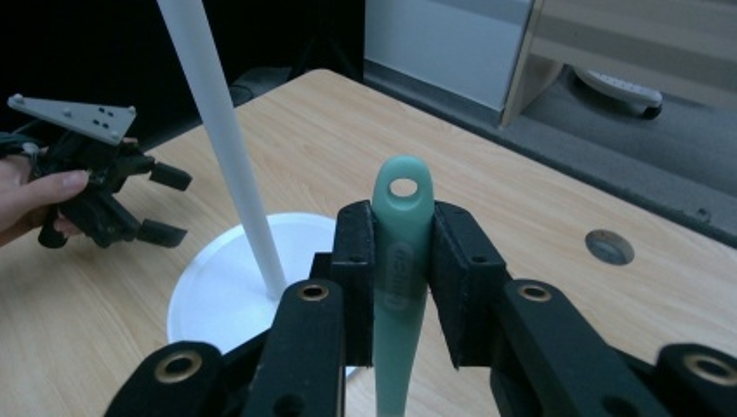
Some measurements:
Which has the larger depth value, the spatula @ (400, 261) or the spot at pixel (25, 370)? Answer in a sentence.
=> The spot at pixel (25, 370) sits farther back.
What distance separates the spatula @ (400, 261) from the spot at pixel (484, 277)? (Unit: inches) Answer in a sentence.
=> The distance is about 1.4 inches.
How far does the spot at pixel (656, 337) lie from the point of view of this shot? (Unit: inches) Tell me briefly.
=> About 13.4 inches from the camera.
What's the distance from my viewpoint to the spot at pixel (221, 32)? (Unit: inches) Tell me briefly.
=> Around 59.1 inches.
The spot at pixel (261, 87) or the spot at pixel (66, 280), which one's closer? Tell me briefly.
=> Closer: the spot at pixel (66, 280)
